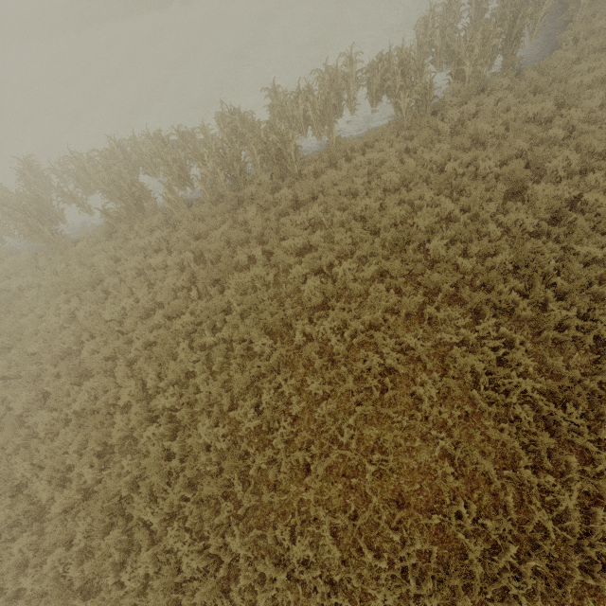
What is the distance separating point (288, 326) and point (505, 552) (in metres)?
6.11

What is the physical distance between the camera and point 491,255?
7969 mm

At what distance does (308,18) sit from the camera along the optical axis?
1980 centimetres

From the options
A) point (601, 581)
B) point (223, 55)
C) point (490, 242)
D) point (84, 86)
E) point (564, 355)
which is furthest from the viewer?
point (84, 86)

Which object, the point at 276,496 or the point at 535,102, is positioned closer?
the point at 276,496

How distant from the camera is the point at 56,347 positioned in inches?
369

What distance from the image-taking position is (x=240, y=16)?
23031mm

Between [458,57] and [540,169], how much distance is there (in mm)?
5678

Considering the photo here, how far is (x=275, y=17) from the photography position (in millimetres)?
21297

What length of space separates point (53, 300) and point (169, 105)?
14214 mm

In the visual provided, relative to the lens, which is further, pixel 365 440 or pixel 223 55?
pixel 223 55

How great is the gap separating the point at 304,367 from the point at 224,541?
3850 millimetres

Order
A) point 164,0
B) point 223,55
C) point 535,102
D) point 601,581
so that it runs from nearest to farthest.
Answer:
point 601,581 → point 535,102 → point 223,55 → point 164,0

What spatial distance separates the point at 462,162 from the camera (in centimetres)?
912

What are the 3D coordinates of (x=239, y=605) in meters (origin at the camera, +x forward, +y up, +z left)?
(5.61, -5.60, 1.18)

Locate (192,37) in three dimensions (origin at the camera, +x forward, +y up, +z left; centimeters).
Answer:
(2339, 2050, 852)

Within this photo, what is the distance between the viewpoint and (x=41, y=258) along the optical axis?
12125mm

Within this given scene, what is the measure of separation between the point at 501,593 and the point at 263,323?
6870mm

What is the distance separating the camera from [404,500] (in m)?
5.84

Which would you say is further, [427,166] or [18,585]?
[427,166]

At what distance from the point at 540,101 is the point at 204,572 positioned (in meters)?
15.5

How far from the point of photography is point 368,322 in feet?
25.0

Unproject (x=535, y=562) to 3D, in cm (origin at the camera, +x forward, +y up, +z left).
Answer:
(480, -411, -368)
